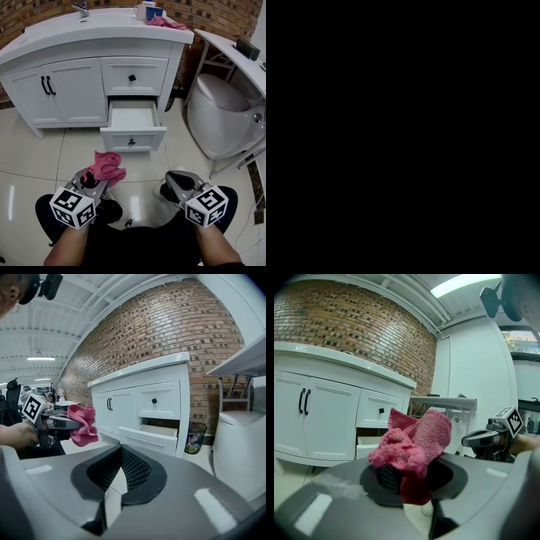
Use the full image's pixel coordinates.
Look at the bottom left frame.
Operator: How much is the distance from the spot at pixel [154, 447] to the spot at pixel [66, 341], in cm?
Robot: ~393.0 centimeters
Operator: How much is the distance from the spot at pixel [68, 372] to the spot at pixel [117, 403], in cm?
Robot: ~378.6 centimeters
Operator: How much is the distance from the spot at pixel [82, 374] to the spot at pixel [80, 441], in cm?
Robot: ~241.2 centimeters
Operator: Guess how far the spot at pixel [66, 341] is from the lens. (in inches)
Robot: The spot at pixel [66, 341] sits about 70.4 inches away.
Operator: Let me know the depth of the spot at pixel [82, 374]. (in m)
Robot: About 1.918 meters.
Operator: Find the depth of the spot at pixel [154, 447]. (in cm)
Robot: About 32.5 centimeters from the camera.
